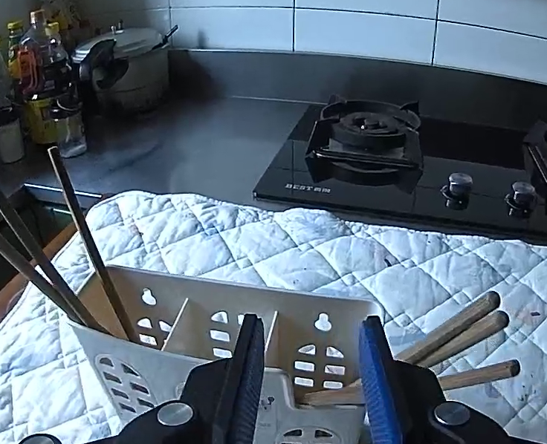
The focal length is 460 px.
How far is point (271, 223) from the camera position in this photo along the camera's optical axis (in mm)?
593

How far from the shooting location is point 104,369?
281 mm

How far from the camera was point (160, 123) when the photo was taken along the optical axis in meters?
0.967

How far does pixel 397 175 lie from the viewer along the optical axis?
0.753 metres

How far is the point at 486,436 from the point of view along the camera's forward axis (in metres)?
0.072

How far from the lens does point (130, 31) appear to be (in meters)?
0.971

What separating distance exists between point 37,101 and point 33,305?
1.715 ft

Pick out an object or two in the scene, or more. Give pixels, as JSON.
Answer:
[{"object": "white slotted holder", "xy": [227, 341]}]

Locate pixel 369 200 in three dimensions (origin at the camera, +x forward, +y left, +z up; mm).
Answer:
(689, -147, 33)

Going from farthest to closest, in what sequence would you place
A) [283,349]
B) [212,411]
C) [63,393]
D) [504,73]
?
[504,73]
[63,393]
[283,349]
[212,411]

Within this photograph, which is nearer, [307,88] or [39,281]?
[39,281]

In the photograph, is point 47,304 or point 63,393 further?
point 47,304

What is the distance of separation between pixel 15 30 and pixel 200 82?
0.480m

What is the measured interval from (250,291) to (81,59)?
0.821 meters

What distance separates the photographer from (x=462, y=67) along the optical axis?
36.76 inches

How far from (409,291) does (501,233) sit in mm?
235

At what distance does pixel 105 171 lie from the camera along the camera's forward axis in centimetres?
79.2

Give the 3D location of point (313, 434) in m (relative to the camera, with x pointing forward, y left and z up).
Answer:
(0.272, -0.024, -0.137)
